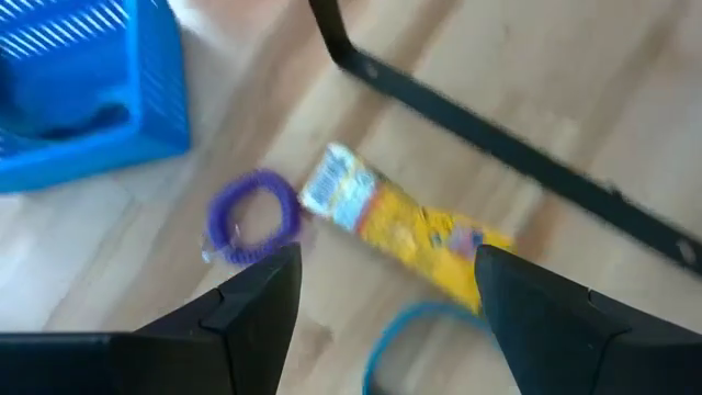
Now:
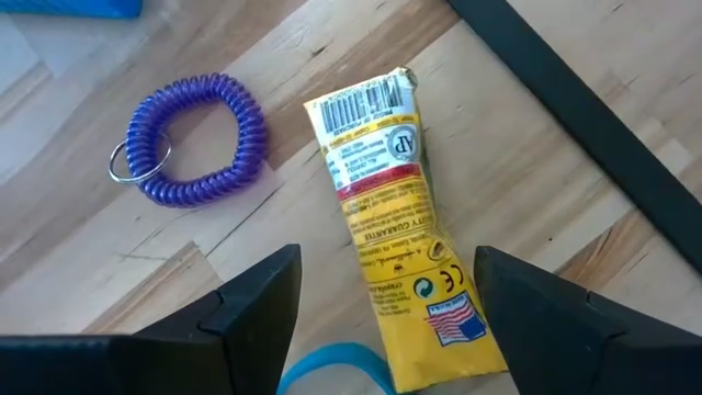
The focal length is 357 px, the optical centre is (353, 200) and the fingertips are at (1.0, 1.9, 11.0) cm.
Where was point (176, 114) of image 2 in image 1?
[233, 203]
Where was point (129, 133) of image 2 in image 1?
[207, 224]
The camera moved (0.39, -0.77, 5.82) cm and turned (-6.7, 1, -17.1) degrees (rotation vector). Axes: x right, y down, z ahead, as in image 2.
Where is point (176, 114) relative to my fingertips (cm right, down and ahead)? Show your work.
Match in image 1: (233, 203)
Lens distortion: small
Without the rotation = (233, 203) rotated by (6.7, -1, 17.1) degrees = (235, 124)
Parallax in x = 235 - 176 = 59 px
Pixels from centre = 235 - 353 = -118 px
Depth = (focal length * move right - pixels from centre * move ahead) / parallax = (357 * 0.39 - (-118) * 5.82) / 59 = (139.23 - (-686.76)) / 59 = 825.99 / 59 = 14.0 cm
Right of the camera = (x - centre x) * depth / focal length = (176 - 353) * 14.0 / 357 = -6.9 cm
Down from the camera = (y - centre y) * depth / focal length = (114 - 200) * 14.0 / 357 = -3.4 cm
Offset = (right, down, depth) - fingertips = (-6.9, -3.4, 14.0) - (1.0, 1.9, 11.0) = (-7.9, -5.3, 3.0) cm
Between the fingers? no
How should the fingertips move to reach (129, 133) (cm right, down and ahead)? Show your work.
Match in image 1: (207, 224)
Lens distortion: small
Without the rotation = (207, 224) rotated by (6.7, -1, 17.1) degrees = (204, 137)
Parallax in x = 204 - 129 = 75 px
Pixels from centre = 204 - 353 = -149 px
Depth = (focal length * move right - pixels from centre * move ahead) / parallax = (357 * 0.39 - (-149) * 5.82) / 75 = (139.23 - (-867.18)) / 75 = 1006.41 / 75 = 13.4 cm
Right of the camera = (x - centre x) * depth / focal length = (129 - 353) * 13.4 / 357 = -8.4 cm
Down from the camera = (y - centre y) * depth / focal length = (133 - 200) * 13.4 / 357 = -2.5 cm
Offset = (right, down, depth) - fingertips = (-8.4, -2.5, 13.4) - (1.0, 1.9, 11.0) = (-9.4, -4.4, 2.4) cm
Between the fingers? no
